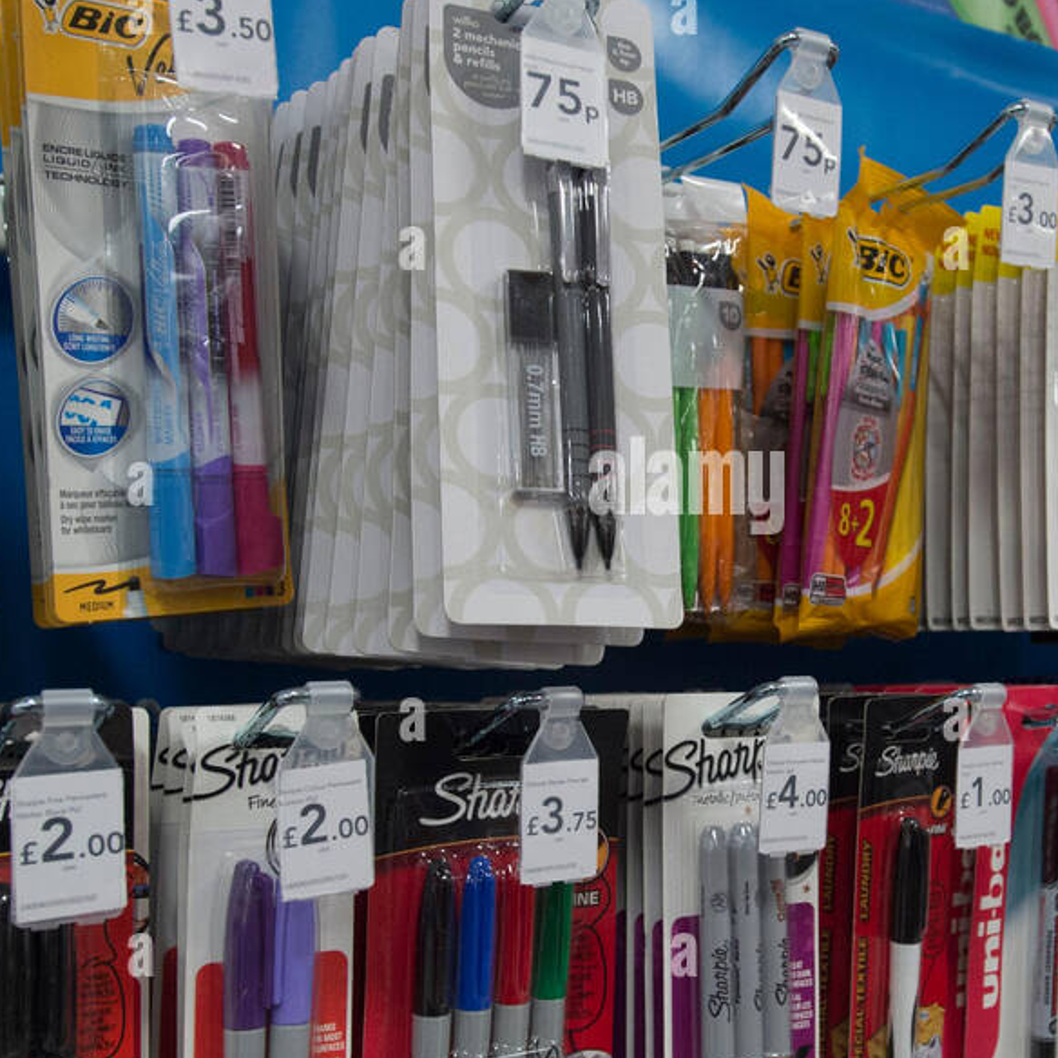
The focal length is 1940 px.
the pink pen at 247,365 len (inches):
6
length (the purple pen at 205,355) (inches):
6
viewer distance to the pink pen at 247,365 (inches):
26
